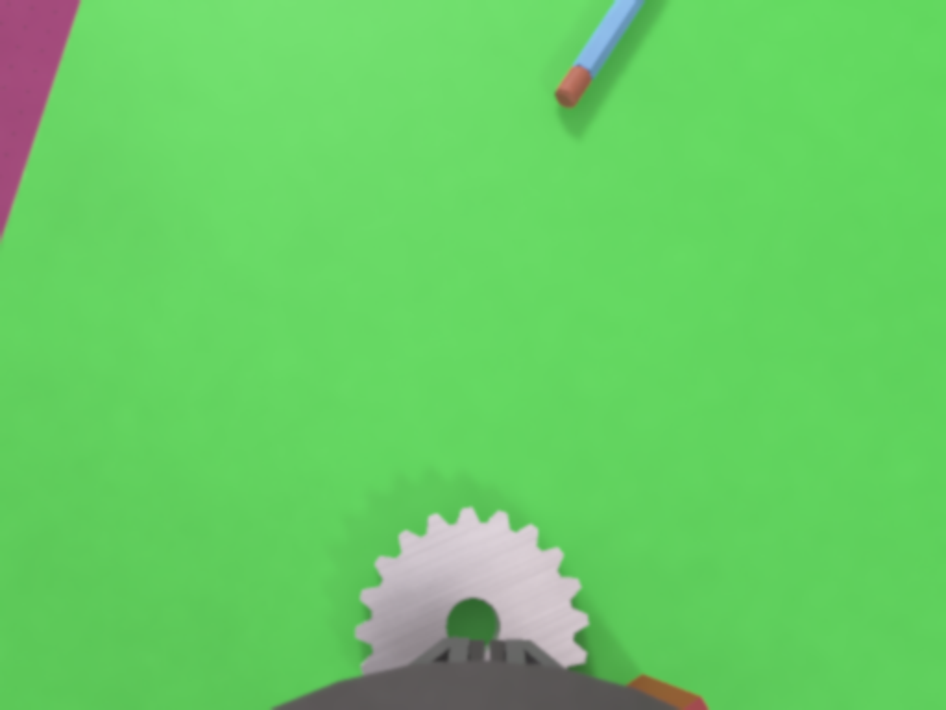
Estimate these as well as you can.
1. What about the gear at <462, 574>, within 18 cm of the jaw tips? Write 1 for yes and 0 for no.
1
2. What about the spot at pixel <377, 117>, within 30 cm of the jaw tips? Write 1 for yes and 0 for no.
1
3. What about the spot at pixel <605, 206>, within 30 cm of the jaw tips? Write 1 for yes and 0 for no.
1
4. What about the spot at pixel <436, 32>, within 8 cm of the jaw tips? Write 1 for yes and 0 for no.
0
